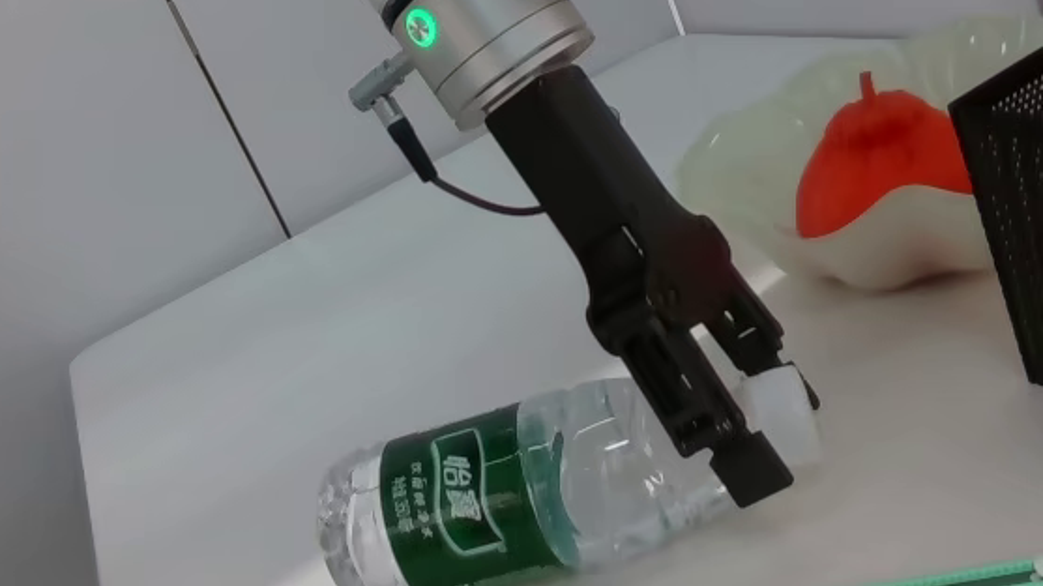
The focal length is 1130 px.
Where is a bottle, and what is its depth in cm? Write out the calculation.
Location: (566, 480)
Opposite edges: (493, 412), (542, 573)
Size in pixels = sqrt((542 - 493)^2 + (573 - 412)^2) = 168 px
Actual size ≈ 5.7 cm
Distance from the camera = focal length * actual size / size in pixels = 1130 * 5.7 / 168 = 38.3 cm
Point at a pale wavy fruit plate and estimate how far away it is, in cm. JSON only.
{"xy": [740, 171], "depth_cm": 58.5}
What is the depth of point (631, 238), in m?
0.357
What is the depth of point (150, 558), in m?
0.544
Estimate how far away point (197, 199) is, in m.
0.935
